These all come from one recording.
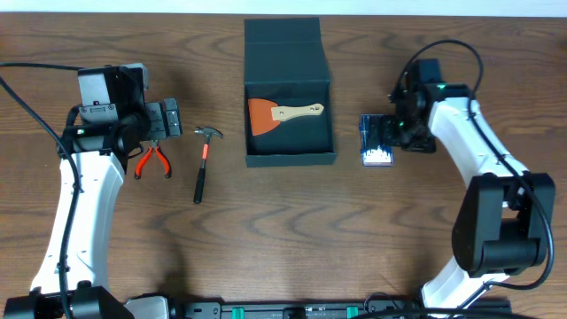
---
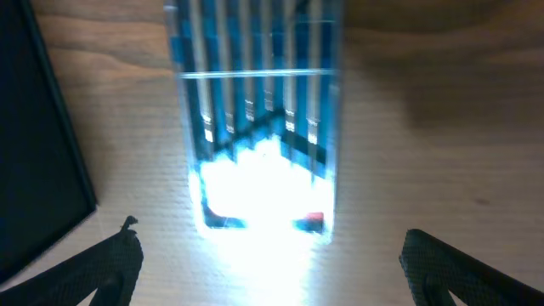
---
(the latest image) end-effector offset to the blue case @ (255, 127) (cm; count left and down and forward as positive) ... (1, -2, 6)
